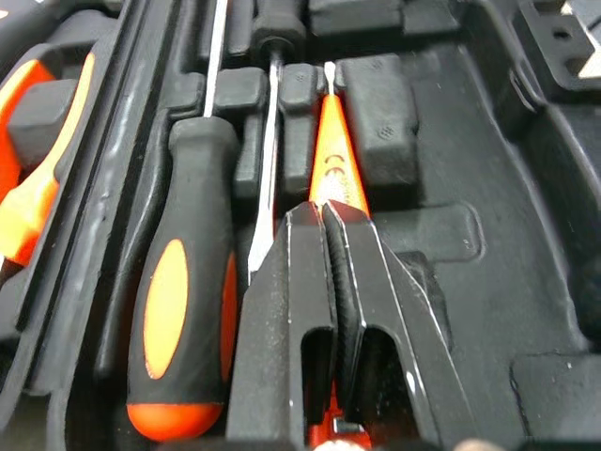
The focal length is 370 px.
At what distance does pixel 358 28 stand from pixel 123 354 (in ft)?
0.464

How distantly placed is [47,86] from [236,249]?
11.5 centimetres

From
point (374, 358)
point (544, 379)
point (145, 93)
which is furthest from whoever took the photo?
point (145, 93)

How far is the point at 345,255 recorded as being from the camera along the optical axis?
6.9 centimetres

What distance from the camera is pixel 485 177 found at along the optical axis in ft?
0.396

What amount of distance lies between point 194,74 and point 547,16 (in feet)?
0.392

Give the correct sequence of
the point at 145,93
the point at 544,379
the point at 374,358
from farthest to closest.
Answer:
the point at 145,93, the point at 544,379, the point at 374,358

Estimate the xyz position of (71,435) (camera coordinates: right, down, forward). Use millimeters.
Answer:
(-51, 47, 81)

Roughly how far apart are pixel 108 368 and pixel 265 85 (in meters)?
0.099

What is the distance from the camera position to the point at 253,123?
0.124 metres

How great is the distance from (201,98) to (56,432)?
105mm

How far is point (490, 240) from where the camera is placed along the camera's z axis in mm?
111

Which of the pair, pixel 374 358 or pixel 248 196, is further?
pixel 248 196

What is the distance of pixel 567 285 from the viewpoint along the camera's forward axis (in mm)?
102

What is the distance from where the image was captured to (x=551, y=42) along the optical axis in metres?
0.111

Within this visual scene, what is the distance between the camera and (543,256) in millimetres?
108

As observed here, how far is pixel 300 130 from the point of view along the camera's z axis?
0.397 ft

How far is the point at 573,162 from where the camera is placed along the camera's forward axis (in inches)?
3.94

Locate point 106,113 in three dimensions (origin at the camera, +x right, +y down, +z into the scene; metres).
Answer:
(-0.066, -0.038, 0.124)

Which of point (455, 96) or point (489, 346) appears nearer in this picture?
point (489, 346)

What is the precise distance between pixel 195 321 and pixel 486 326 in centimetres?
7.7

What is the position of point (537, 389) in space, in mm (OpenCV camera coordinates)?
(59, 41, 91)

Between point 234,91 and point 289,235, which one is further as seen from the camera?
point 234,91
